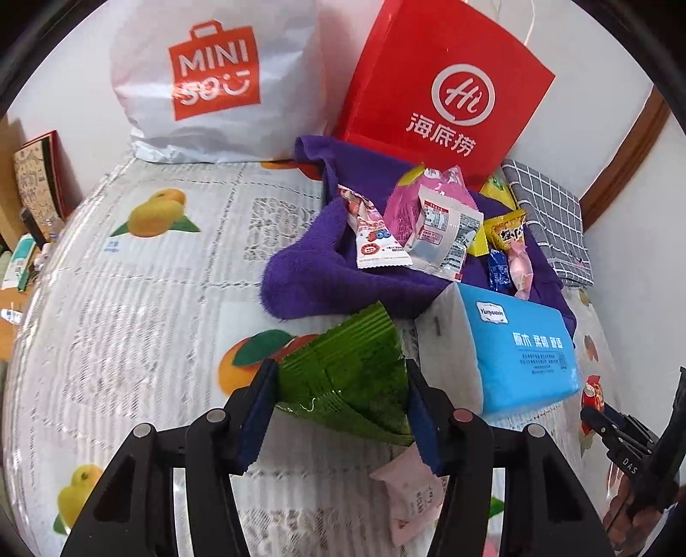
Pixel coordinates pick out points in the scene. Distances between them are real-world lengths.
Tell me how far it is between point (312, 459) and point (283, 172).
Straight line: 0.270 m.

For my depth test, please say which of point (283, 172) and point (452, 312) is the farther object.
That's point (283, 172).

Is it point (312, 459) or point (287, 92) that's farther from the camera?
Probably point (287, 92).

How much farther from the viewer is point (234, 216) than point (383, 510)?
About 0.089 m.

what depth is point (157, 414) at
Close to 0.114 m.

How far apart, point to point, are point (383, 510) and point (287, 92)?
About 0.339 m.

